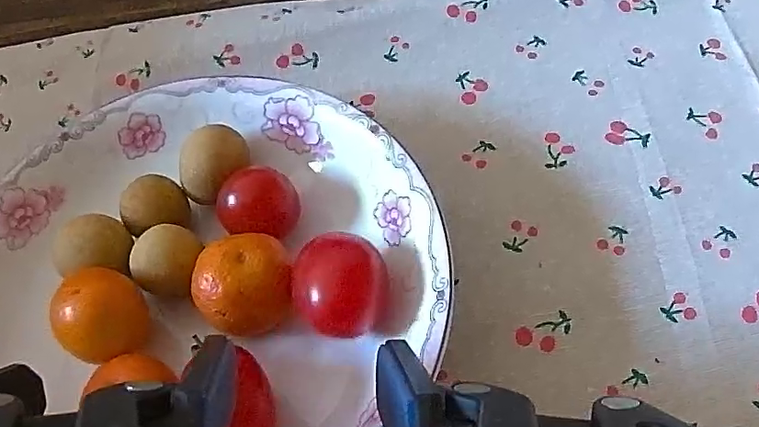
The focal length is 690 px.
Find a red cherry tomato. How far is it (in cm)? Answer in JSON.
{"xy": [257, 197], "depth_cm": 23.2}
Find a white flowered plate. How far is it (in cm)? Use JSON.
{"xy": [354, 176], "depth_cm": 24.0}
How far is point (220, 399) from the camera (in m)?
0.11
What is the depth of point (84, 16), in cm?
35.9
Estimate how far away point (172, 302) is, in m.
0.24
